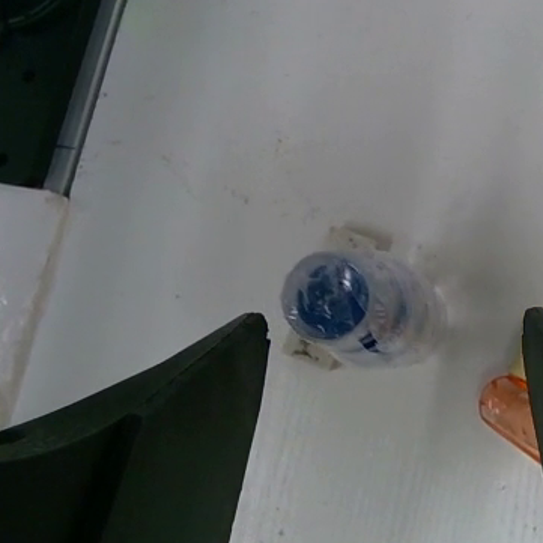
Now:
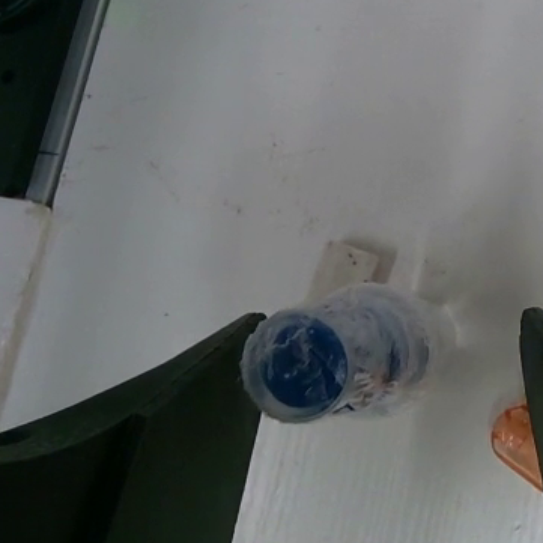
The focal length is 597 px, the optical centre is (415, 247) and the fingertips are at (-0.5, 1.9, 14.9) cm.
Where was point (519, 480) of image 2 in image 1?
[505, 443]
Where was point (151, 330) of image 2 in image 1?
[162, 312]
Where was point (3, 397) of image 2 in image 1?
[21, 375]
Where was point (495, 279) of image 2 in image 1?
[482, 263]
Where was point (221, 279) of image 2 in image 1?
[231, 261]
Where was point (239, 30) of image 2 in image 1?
[245, 35]
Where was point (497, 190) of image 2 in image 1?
[483, 182]
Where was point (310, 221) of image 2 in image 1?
[312, 210]
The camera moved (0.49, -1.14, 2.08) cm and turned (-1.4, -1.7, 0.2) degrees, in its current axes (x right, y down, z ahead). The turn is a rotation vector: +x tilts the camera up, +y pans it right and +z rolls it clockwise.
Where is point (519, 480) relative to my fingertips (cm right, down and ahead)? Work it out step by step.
Same point in image 1: (505, 443)
Lens distortion: small
With the camera's turn undone = (505, 443) rotated by (1.4, 1.7, -0.2) degrees = (523, 428)
Disparity in y = 428 - 480 = -52 px
Pixels from centre = 428 - 247 = 181 px
Depth = (focal length × move down - pixels from centre × move ahead) / disparity = (597 × (-1.14) - 181 × 2.08) / (-52) = (-680.58 - 376.48) / (-52) = -1057.06 / (-52) = 20.3 cm
Right of the camera = (x - centre x) × depth / focal length = (519 - 415) × 20.3 / 597 = 3.5 cm
Down from the camera = (y - centre y) × depth / focal length = (480 - 247) × 20.3 / 597 = 7.9 cm
From the fingertips = (right, down, depth) - fingertips = (3.5, 7.9, 20.3) - (-0.5, 1.9, 14.9) = (4.0, 6.0, 5.4) cm
Would closing now pinch that exact spot? no
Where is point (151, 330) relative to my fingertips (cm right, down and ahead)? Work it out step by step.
Same point in image 1: (162, 312)
Lens distortion: small
With the camera's turn undone = (162, 312) rotated by (1.4, 1.7, -0.2) degrees = (183, 297)
Disparity in y = 297 - 330 = -33 px
Pixels from centre = 297 - 247 = 50 px
Depth = (focal length × move down - pixels from centre × move ahead) / disparity = (597 × (-1.14) - 50 × 2.08) / (-33) = (-680.58 - 104) / (-33) = -784.58 / (-33) = 23.8 cm
Right of the camera = (x - centre x) × depth / focal length = (151 - 415) × 23.8 / 597 = -10.5 cm
Down from the camera = (y - centre y) × depth / focal length = (330 - 247) × 23.8 / 597 = 3.3 cm
From the fingertips = (right, down, depth) - fingertips = (-10.5, 3.3, 23.8) - (-0.5, 1.9, 14.9) = (-10.0, 1.4, 8.9) cm
Would closing now pinch that exact spot? no
